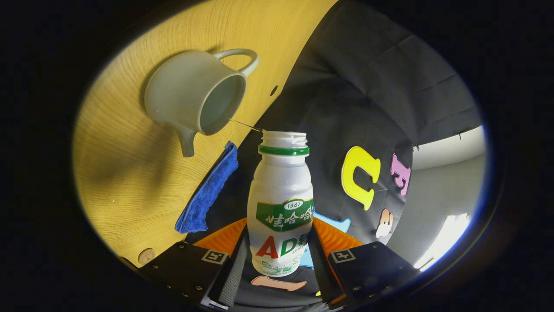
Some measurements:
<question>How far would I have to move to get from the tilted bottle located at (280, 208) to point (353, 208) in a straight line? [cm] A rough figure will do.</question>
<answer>60</answer>
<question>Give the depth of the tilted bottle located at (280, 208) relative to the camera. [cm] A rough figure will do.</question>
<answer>9</answer>
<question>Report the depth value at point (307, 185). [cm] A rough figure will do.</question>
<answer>10</answer>
